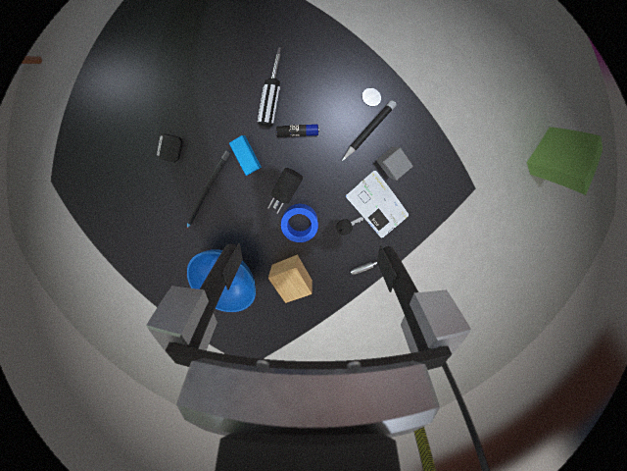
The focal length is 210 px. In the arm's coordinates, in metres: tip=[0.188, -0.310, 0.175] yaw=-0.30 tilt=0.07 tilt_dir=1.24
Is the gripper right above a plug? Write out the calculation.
Plug: at (285, 186)
Spot straight below the gripper: (310, 203)
Error right in the image ≈ -0.029 m
Error up in the image ≈ 0.029 m
Image right, in the arm's axes = (cos(yaw), sin(yaw)) = (cos(-0.30), sin(-0.30)) = (0.955, -0.296)
Image up, in the arm's axes = (-sin(yaw), cos(yaw)) = (0.296, 0.955)
Move = error right * image right + error up * image up = -0.029 * (0.955, -0.296) + 0.029 * (0.296, 0.955) = (-0.019, 0.036) m
New position = tip + move = (0.188, -0.310) + (-0.019, 0.036) = (0.169, -0.274) m
Distance to move = sqrt((-0.019)^2 + 0.036^2) = 0.041 m
Lined up (within 0.02 m)? 0.041 >= 0.02, so no
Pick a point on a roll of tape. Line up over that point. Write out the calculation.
Roll of tape: at (297, 234)
Spot straight below the gripper: (310, 203)
Error right in the image ≈ -0.017 m
Error up in the image ≈ -0.041 m
Image right, in the arm's axes = (cos(yaw), sin(yaw)) = (cos(-0.30), sin(-0.30)) = (0.955, -0.296)
Image up, in the arm's axes = (-sin(yaw), cos(yaw)) = (0.296, 0.955)
Move = error right * image right + error up * image up = -0.017 * (0.955, -0.296) + (-0.041) * (0.296, 0.955) = (-0.028, -0.034) m
New position = tip + move = (0.188, -0.310) + (-0.028, -0.034) = (0.160, -0.344) m
Distance to move = sqrt((-0.028)^2 + (-0.034)^2) = 0.044 m
Lined up to begin with (within 0.02 m)? 0.044 >= 0.02, so no
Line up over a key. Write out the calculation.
Key: at (347, 226)
Spot straight below the gripper: (310, 203)
Error right in the image ≈ 0.051 m
Error up in the image ≈ -0.030 m
Image right, in the arm's axes = (cos(yaw), sin(yaw)) = (cos(-0.30), sin(-0.30)) = (0.955, -0.296)
Image up, in the arm's axes = (-sin(yaw), cos(yaw)) = (0.296, 0.955)
Move = error right * image right + error up * image up = 0.051 * (0.955, -0.296) + (-0.030) * (0.296, 0.955) = (0.040, -0.044) m
New position = tip + move = (0.188, -0.310) + (0.040, -0.044) = (0.228, -0.354) m
Distance to move = sqrt(0.040^2 + (-0.044)^2) = 0.059 m
Lined up to begin with (within 0.02 m)? 0.059 >= 0.02, so no
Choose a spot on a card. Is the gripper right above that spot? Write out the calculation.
Card: at (377, 204)
Spot straight below the gripper: (310, 203)
Error right in the image ≈ 0.092 m
Error up in the image ≈ 0.001 m
Image right, in the arm's axes = (cos(yaw), sin(yaw)) = (cos(-0.30), sin(-0.30)) = (0.955, -0.296)
Image up, in the arm's axes = (-sin(yaw), cos(yaw)) = (0.296, 0.955)
Move = error right * image right + error up * image up = 0.092 * (0.955, -0.296) + 0.001 * (0.296, 0.955) = (0.088, -0.026) m
New position = tip + move = (0.188, -0.310) + (0.088, -0.026) = (0.276, -0.336) m
Distance to move = sqrt(0.088^2 + (-0.026)^2) = 0.092 m
Lined up (within 0.02 m)? 0.092 >= 0.02, so no
